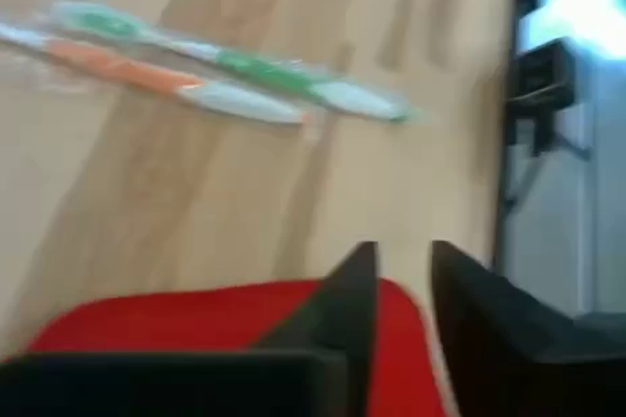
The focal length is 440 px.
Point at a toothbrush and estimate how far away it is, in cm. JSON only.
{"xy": [91, 18], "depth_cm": 19.0}
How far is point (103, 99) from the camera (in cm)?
18.5
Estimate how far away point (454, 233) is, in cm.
28.5
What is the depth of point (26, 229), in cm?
16.0
